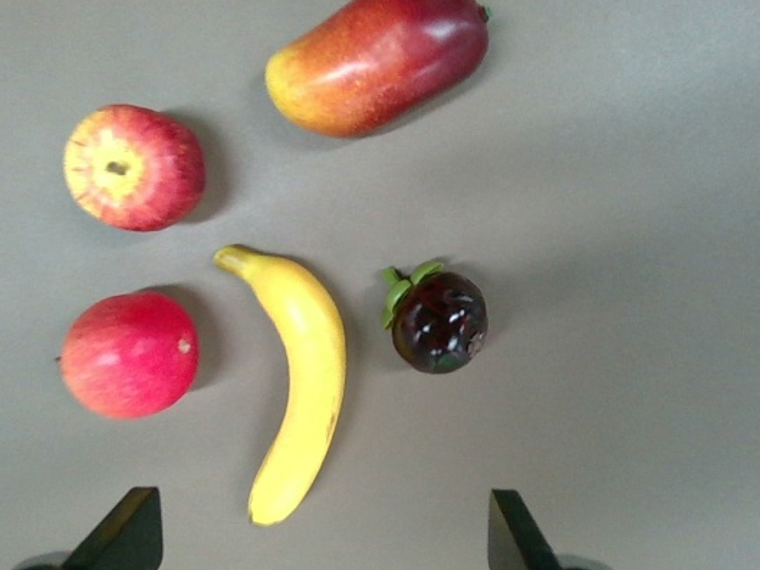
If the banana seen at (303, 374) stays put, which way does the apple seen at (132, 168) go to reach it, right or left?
Right.
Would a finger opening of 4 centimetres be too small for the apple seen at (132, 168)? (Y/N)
Y.
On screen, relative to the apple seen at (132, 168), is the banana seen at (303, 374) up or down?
Down.
